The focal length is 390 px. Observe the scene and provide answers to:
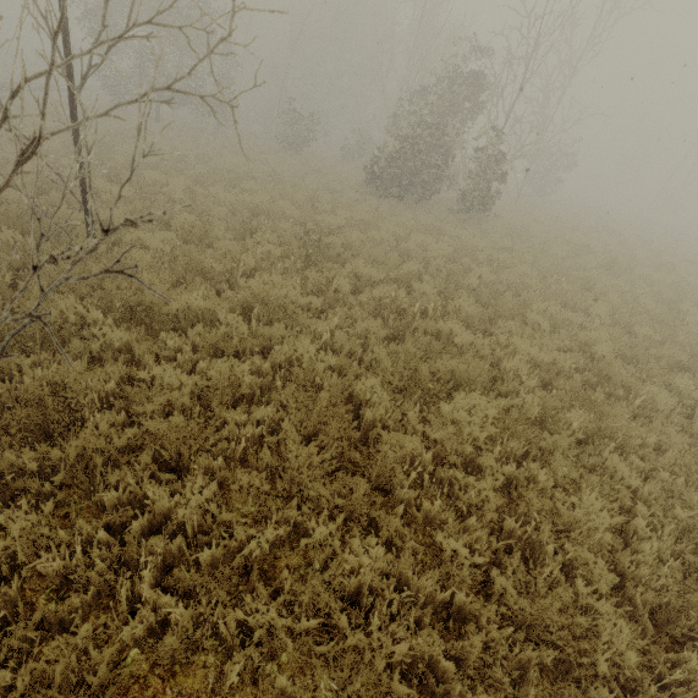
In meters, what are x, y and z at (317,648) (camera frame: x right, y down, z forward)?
(-0.20, 1.87, 2.45)

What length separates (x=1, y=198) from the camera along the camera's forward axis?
25.7ft

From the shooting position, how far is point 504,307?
8388 mm

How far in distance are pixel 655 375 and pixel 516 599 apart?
20.2 ft

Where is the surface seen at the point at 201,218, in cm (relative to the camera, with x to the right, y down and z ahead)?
(-366, -323, 948)

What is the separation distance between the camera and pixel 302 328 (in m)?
6.44

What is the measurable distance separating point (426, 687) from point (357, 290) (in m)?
6.78

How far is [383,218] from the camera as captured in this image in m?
13.5

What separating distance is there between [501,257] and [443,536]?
34.4 ft

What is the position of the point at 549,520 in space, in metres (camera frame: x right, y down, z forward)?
(1.91, 1.63, 3.83)

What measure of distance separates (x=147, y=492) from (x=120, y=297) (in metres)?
3.73

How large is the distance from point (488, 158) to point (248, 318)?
1510 centimetres

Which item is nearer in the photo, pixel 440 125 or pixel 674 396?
pixel 674 396

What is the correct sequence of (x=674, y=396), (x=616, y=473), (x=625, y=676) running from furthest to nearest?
(x=674, y=396)
(x=616, y=473)
(x=625, y=676)

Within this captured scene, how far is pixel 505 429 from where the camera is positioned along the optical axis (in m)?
5.23

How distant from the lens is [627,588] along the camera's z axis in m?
3.67

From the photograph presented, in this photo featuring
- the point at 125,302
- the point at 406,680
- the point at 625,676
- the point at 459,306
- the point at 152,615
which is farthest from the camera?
the point at 459,306

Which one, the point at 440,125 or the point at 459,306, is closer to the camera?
the point at 459,306

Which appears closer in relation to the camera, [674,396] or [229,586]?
[229,586]

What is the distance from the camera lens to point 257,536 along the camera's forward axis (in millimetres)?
3177

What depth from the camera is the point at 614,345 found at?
7.81 meters

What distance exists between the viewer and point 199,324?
18.7ft

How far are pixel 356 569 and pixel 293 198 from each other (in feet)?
41.6
